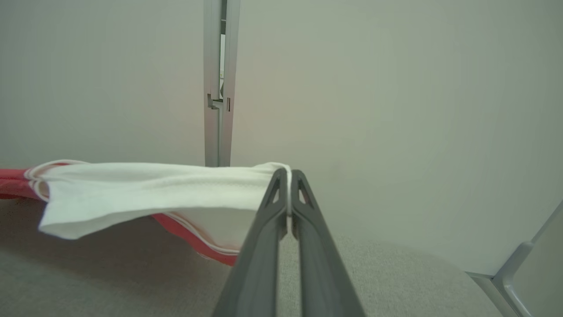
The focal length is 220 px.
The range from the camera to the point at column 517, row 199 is 571mm.
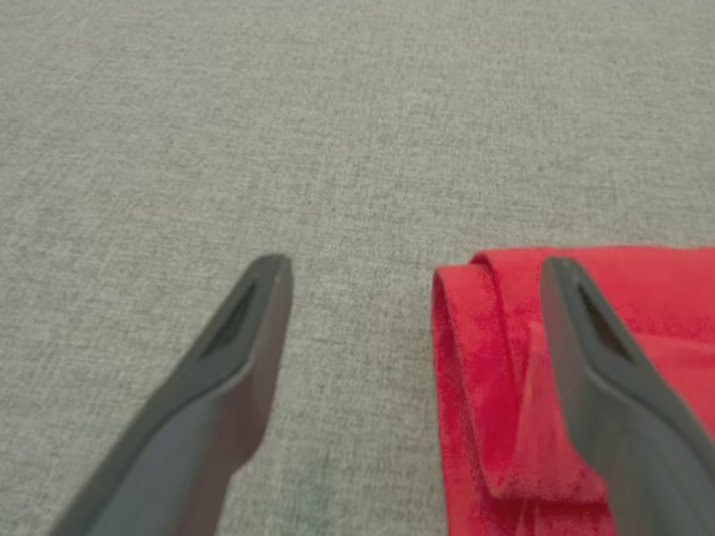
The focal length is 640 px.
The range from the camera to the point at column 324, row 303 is 172mm.
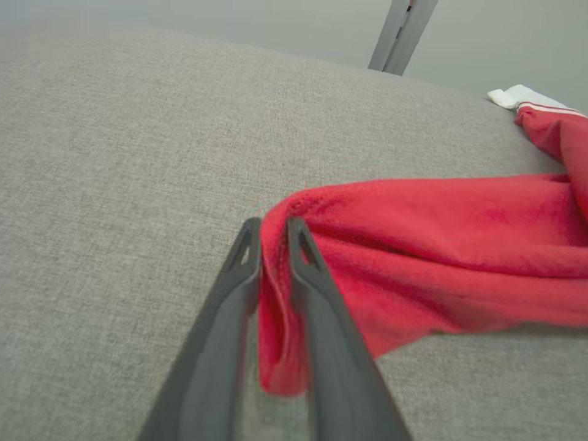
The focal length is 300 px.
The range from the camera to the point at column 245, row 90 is 232mm.
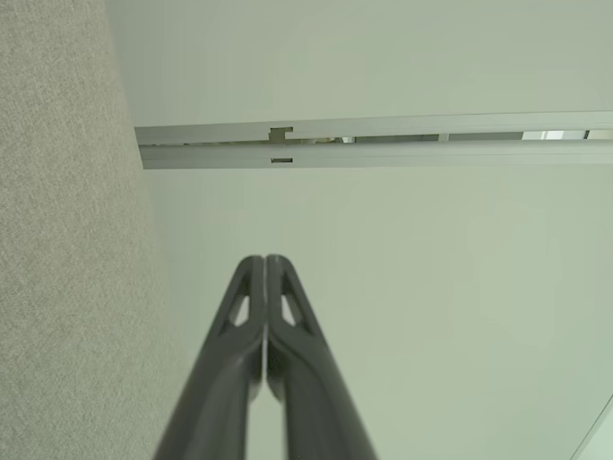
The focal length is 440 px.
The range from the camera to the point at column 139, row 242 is 380mm.
